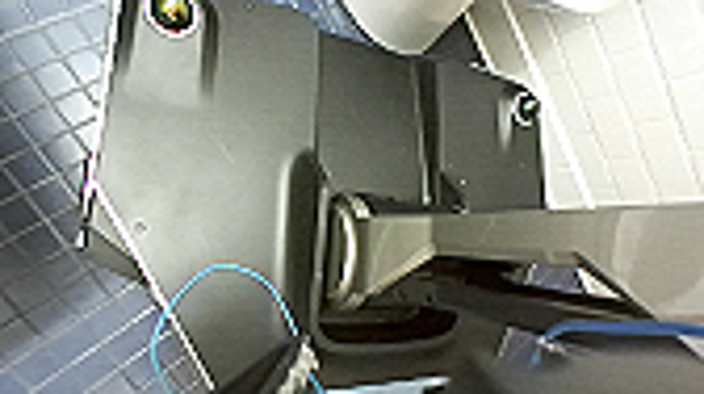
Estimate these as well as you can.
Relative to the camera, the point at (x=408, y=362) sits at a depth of 47.6 cm.
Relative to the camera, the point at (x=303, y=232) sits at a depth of 41.7 cm.
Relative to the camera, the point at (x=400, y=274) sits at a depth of 32.5 cm.
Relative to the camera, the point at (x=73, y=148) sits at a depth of 60.2 cm.
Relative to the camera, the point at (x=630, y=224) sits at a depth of 17.8 cm.
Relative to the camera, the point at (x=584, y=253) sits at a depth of 19.6 cm.
